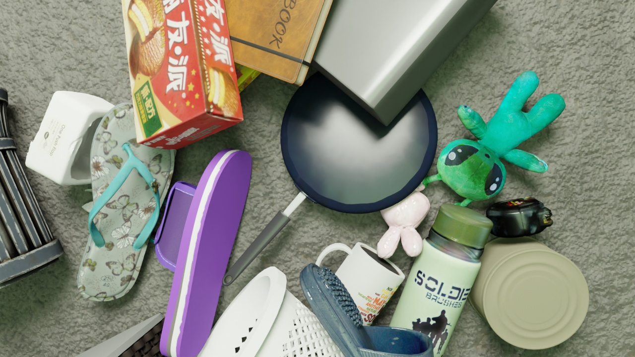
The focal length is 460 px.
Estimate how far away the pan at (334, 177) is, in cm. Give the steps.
Opposite edges: (311, 76), (235, 279)
True span across the view ≈ 27.5 cm
Apparent span = sqrt((311 - 235)^2 + (279 - 76)^2) = 217 px
Distance from the camera = focal length * true span / apparent span = 460 * 27.5 / 217 = 58.3 cm
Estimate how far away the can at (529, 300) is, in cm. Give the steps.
Opposite edges: (468, 297), (589, 296)
True span across the view ≈ 15.3 cm
Apparent span = sqrt((589 - 468)^2 + (297 - 296)^2) = 121 px
Distance from the camera = focal length * true span / apparent span = 460 * 15.3 / 121 = 58.2 cm
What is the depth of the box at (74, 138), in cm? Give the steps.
Opposite edges: (87, 93), (58, 184)
True span across the view ≈ 12.3 cm
Apparent span = sqrt((87 - 58)^2 + (184 - 93)^2) = 96 px
Distance from the camera = focal length * true span / apparent span = 460 * 12.3 / 96 = 58.9 cm
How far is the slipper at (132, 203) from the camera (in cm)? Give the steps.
Opposite edges: (130, 103), (110, 300)
True span across the view ≈ 24.7 cm
Apparent span = sqrt((130 - 110)^2 + (300 - 103)^2) = 198 px
Distance from the camera = focal length * true span / apparent span = 460 * 24.7 / 198 = 57.4 cm
